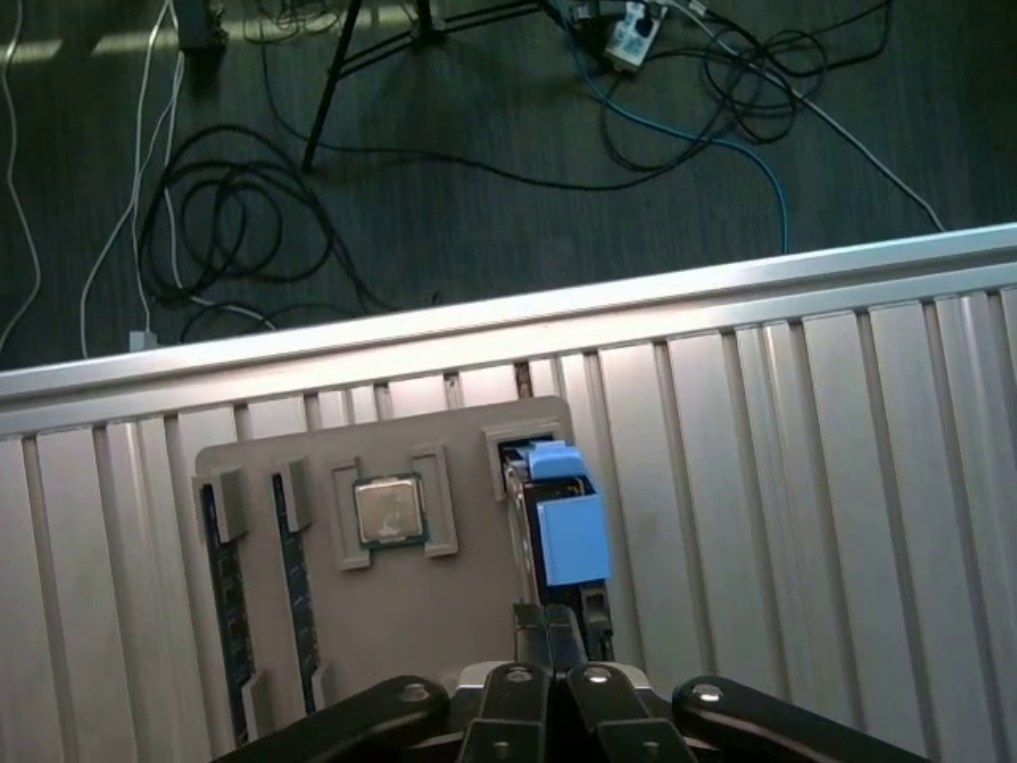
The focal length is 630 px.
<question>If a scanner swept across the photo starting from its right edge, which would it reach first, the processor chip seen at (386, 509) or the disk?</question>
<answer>the disk</answer>
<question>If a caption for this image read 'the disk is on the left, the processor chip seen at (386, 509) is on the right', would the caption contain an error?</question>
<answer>yes</answer>
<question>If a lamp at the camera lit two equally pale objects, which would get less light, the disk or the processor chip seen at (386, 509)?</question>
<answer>the processor chip</answer>
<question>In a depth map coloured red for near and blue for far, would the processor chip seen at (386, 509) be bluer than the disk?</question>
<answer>yes</answer>
